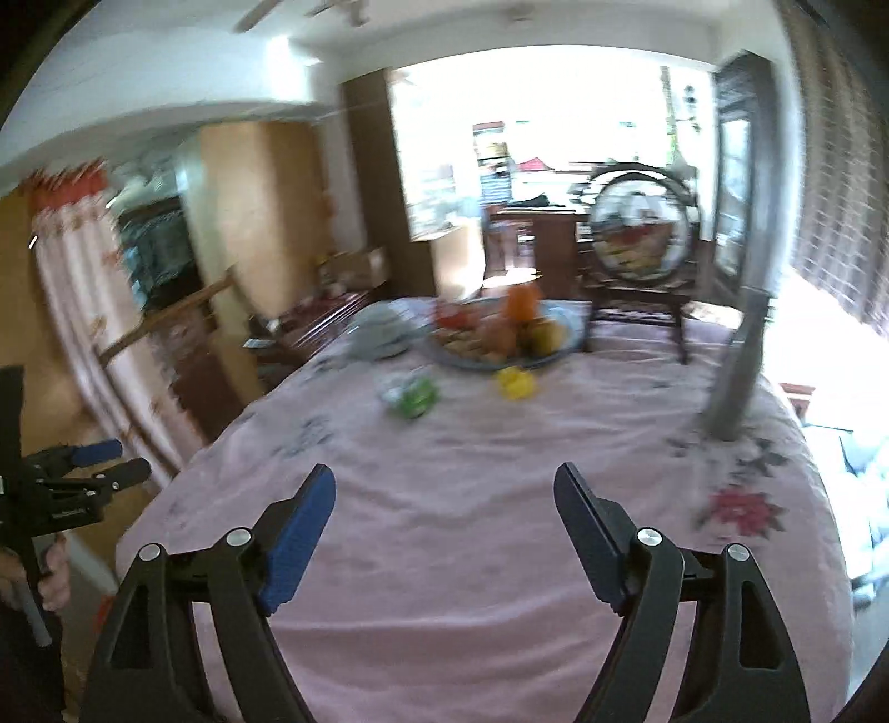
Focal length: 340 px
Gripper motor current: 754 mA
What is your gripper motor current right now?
754 mA

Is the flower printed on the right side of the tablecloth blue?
No, it's red.

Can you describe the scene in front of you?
You are facing a large table covered with a pale pink cloth, with a plate of fruit and a few small items toward its far side. A wooden chair and a curtain are on the left, and bright light comes in from the back and right of the room. Part of a person's hand holding a dark device is visible at the left edge.

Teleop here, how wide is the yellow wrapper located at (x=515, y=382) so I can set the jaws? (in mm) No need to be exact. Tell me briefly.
About 62 mm across.

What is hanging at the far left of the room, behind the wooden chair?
A light-coloured curtain with a red top.

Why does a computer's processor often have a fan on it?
The fan carries away heat so the processor doesn't overheat.

